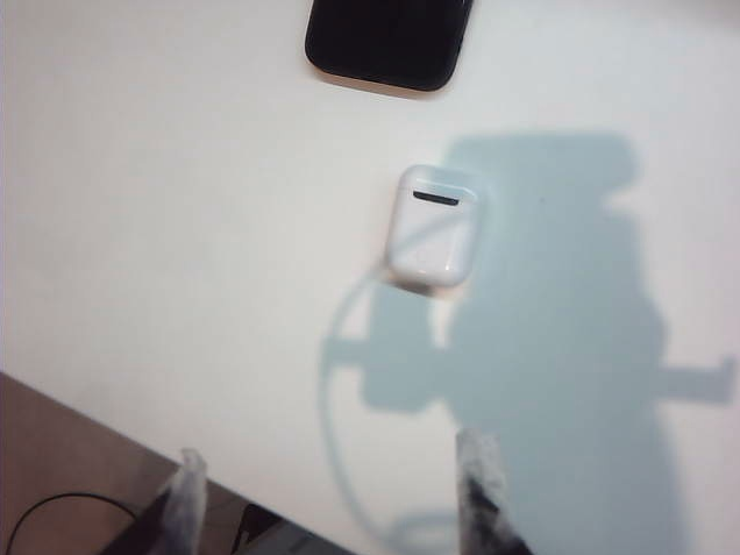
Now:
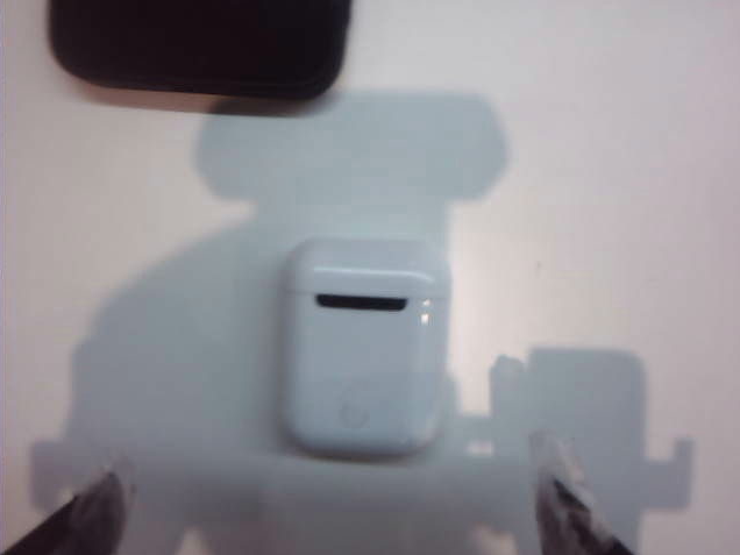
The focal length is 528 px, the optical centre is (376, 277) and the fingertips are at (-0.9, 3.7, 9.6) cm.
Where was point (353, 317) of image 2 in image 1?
[430, 205]
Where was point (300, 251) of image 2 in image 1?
[411, 170]
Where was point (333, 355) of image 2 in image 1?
[416, 223]
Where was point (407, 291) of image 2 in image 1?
[460, 197]
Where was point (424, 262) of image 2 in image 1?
[473, 185]
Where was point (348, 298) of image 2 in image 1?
[429, 195]
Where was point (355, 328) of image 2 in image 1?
[430, 211]
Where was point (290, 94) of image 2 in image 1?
[423, 88]
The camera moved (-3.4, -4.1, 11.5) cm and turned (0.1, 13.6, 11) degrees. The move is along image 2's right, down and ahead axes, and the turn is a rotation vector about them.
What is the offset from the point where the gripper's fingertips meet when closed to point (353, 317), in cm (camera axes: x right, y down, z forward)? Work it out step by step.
In image 1: (430, 205)
Lens distortion: small
Corrected for the turn = (430, 205) rotated by (-0.1, -13.6, -11) degrees = (290, 208)
Parallax in y = 208 - 317 = -109 px
Pixels from centre = 208 - 277 = -69 px
Depth = (focal length · move down - pixels from centre · move ahead) / parallax = (528 · (-4.1) - (-69) · 11.5) / (-109) = (-2164.8 - (-793.5)) / (-109) = -1371.3 / (-109) = 12.6 cm
Right of the camera = (x - centre x) · depth / focal length = (353 - 376) · 12.6 / 528 = -0.5 cm
Down from the camera = (y - centre y) · depth / focal length = (317 - 277) · 12.6 / 528 = 1.0 cm
From the fingertips = (right, down, depth) - fingertips = (-0.5, 1.0, 12.6) - (-0.9, 3.7, 9.6) = (0.4, -2.7, 3.0) cm
Between the fingers? no
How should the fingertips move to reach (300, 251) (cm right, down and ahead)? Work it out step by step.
In image 1: (411, 170)
Lens distortion: small
Corrected for the turn = (411, 170) rotated by (-0.1, -13.6, -11) degrees = (264, 177)
Parallax in y = 177 - 251 = -74 px
Pixels from centre = 177 - 277 = -100 px
Depth = (focal length · move down - pixels from centre · move ahead) / parallax = (528 · (-4.1) - (-100) · 11.5) / (-74) = (-2164.8 - (-1150)) / (-74) = -1014.8 / (-74) = 13.7 cm
Right of the camera = (x - centre x) · depth / focal length = (300 - 376) · 13.7 / 528 = -2.0 cm
Down from the camera = (y - centre y) · depth / focal length = (251 - 277) · 13.7 / 528 = -0.7 cm
From the fingertips = (right, down, depth) - fingertips = (-2.0, -0.7, 13.7) - (-0.9, 3.7, 9.6) = (-1.1, -4.4, 4.1) cm
Between the fingers? no
